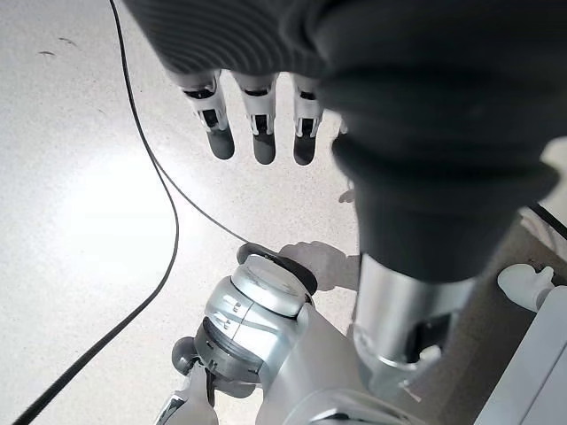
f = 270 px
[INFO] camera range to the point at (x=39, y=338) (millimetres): 569
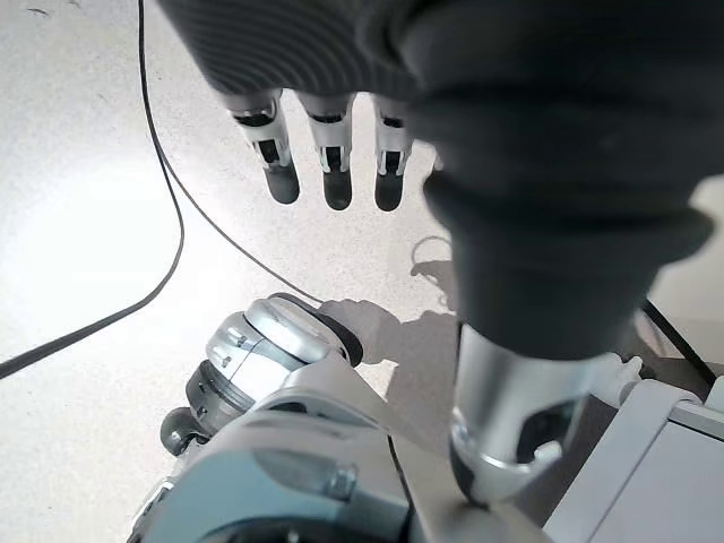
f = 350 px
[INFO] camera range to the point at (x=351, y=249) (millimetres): 640
